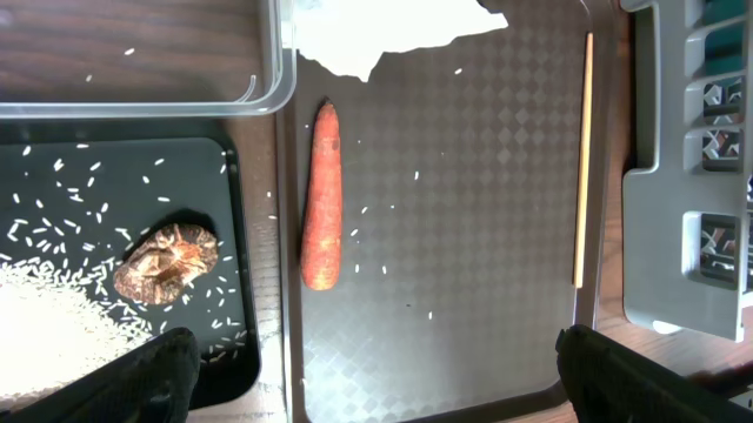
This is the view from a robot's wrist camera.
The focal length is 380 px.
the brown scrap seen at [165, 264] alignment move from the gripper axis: Left by 14 cm and down by 7 cm
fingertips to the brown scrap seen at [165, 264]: 21 cm
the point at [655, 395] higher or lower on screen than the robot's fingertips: Lower
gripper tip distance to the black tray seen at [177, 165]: 22 cm
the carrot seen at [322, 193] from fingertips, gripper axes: Left by 4 cm, down by 4 cm and forward by 18 cm
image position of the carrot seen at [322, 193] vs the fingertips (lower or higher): Higher
